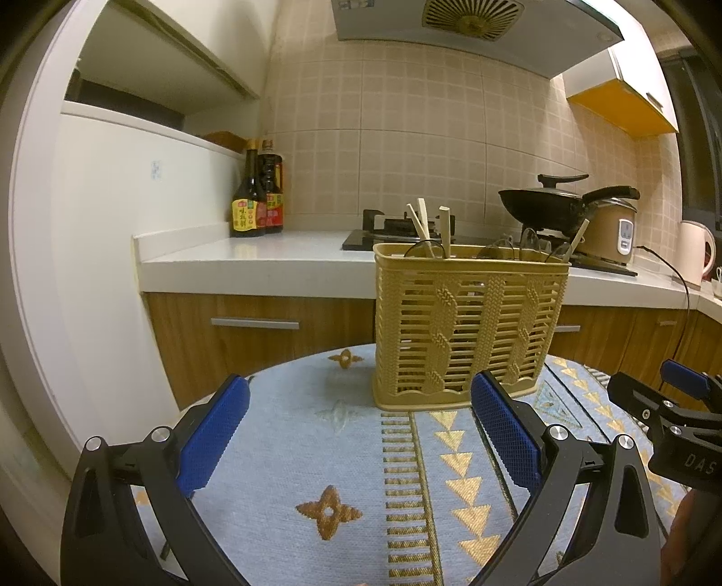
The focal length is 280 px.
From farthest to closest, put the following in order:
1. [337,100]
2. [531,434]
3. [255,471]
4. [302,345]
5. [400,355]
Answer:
[337,100], [302,345], [400,355], [255,471], [531,434]

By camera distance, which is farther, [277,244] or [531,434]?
[277,244]

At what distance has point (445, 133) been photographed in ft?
2.666

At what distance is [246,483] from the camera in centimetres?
16.1

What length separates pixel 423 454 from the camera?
0.195m

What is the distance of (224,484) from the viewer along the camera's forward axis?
0.514ft

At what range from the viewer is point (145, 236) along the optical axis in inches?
14.12

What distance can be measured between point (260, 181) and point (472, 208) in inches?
27.80

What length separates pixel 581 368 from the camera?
279 mm

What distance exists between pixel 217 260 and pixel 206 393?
260mm

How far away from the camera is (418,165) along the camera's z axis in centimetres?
85.3

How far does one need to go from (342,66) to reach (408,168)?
1.542ft

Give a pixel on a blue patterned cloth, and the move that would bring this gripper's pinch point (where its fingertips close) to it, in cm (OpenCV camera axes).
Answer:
(316,451), offset (-3.6, 9.0, 7.0)

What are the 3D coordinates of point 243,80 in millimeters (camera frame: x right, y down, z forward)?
(-365, -680, 606)

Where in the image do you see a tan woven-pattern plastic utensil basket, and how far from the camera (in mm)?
[469,325], 218 mm

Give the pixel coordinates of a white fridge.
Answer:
(104, 253)

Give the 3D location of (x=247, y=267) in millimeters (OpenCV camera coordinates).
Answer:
(-154, -43, 354)

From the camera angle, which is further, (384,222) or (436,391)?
(384,222)

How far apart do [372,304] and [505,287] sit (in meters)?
0.199

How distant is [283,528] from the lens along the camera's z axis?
0.129 m
